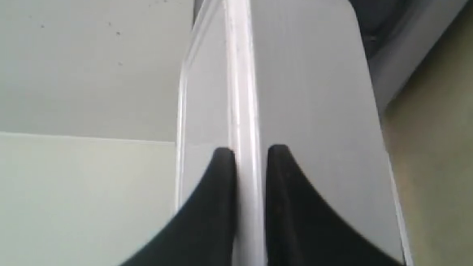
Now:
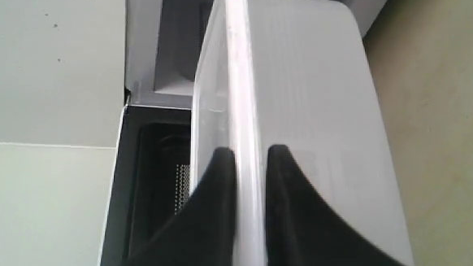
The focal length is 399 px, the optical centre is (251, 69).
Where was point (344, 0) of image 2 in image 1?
[409, 20]
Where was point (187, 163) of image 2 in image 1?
hidden
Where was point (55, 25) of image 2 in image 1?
[117, 33]
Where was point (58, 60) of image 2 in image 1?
[120, 63]
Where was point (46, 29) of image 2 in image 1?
[110, 36]
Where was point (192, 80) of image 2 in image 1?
hidden
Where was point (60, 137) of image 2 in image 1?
[120, 133]
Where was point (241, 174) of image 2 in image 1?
moved
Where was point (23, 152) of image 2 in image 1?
[87, 146]
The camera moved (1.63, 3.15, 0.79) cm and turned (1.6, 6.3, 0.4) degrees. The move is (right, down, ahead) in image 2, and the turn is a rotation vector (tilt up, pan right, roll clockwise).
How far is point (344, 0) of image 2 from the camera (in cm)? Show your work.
Same point in image 1: (409, 20)
Lens distortion: small
Without the rotation = (409, 20) rotated by (-1.6, -6.3, -0.4) degrees = (359, 32)
Shift in y = 32 - 0 = 32 px
Pixels from centre = 32 - 69 = -37 px
Depth = (focal length * move down - pixels from centre * move ahead) / shift = (399 * 3.15 - (-37) * 0.79) / 32 = (1256.85 - (-29.23)) / 32 = 1286.08 / 32 = 40.2 cm
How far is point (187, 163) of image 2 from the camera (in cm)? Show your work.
Same point in image 1: hidden, so can't triangulate
Depth by eye ~ 43.9 cm
